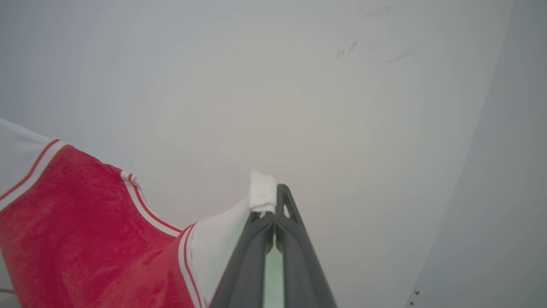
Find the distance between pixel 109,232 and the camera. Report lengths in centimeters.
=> Looks like 25.4 cm.
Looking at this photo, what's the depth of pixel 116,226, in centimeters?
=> Maybe 25.5 cm.
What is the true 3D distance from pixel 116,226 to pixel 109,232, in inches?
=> Estimated: 0.5 in.
